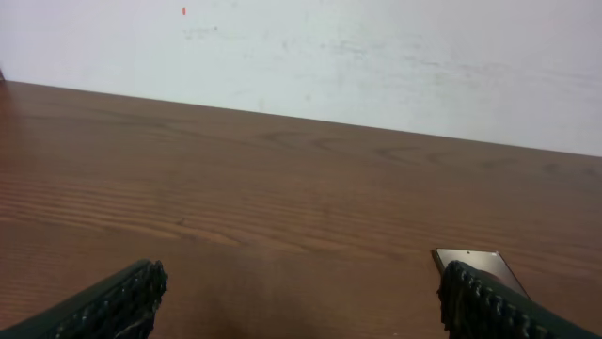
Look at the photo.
1. Quick check: how far is the pale wall located at (x=301, y=56) from the spot at pixel (x=578, y=235)? Roughly is fine.
Straight-line distance, the pale wall located at (x=301, y=56) to the spot at pixel (x=578, y=235): 51 centimetres.
2. What's the distance to the pale wall located at (x=301, y=56) from the camera position? Roughly is fine.
From where the picture was taken, the pale wall located at (x=301, y=56) is about 56 centimetres away.
3. how far between the spot at pixel (x=27, y=26) and the spot at pixel (x=557, y=26)
Roughly is fine.
Between the spot at pixel (x=27, y=26) and the spot at pixel (x=557, y=26), the distance is 94 centimetres.
